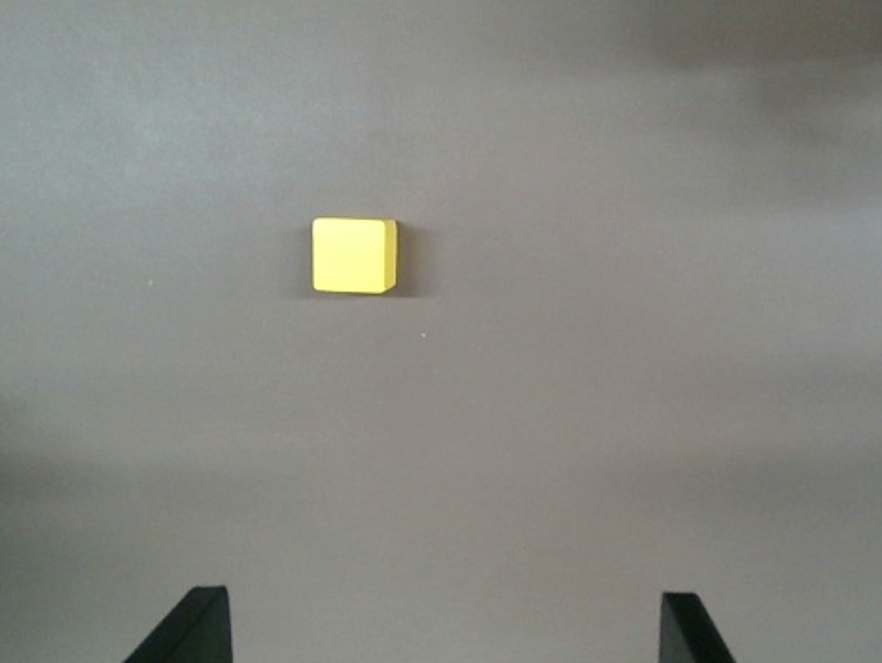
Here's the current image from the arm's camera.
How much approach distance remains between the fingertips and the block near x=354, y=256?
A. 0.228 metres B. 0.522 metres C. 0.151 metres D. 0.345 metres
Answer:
D
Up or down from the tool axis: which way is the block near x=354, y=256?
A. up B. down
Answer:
A
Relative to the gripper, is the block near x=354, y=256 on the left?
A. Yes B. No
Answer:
A
